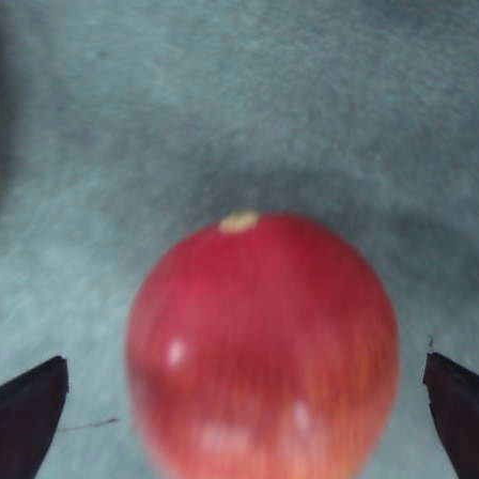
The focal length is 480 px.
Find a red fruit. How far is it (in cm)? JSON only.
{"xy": [262, 355], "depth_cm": 10.7}
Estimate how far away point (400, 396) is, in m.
0.176
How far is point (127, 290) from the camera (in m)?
0.189
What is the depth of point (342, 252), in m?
0.129
